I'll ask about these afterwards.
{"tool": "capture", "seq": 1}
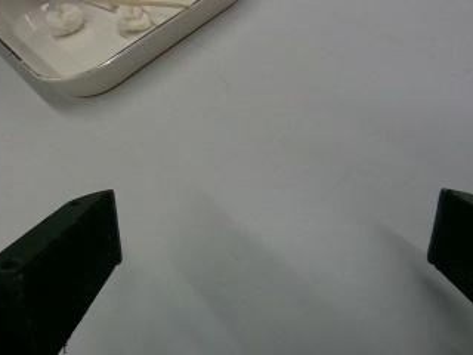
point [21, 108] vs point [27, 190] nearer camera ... point [27, 190]
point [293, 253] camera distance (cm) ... 11.1
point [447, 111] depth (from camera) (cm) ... 13.4
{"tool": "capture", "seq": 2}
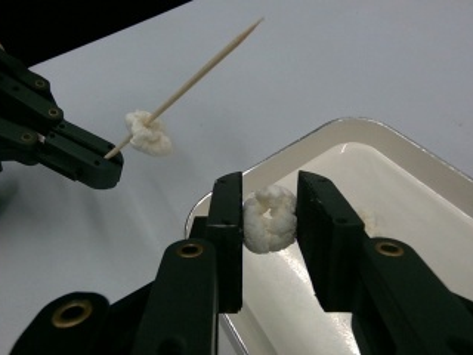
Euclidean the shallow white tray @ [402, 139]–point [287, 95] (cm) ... 11.2
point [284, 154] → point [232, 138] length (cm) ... 5.9
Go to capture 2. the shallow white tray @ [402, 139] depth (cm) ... 20.2
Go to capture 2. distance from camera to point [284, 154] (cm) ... 21.6
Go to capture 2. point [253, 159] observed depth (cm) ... 24.0
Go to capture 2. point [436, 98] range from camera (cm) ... 24.5
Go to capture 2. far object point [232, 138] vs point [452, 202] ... point [232, 138]
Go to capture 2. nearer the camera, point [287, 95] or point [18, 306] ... point [18, 306]
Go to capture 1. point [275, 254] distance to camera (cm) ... 11.2
